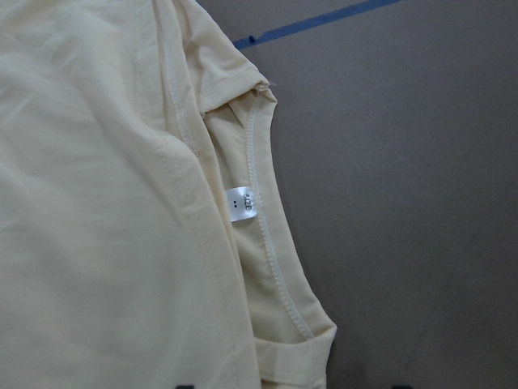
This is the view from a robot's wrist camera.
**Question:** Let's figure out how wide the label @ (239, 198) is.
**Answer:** about 1.5 centimetres

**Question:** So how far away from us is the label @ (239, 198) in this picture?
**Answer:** about 22.3 centimetres

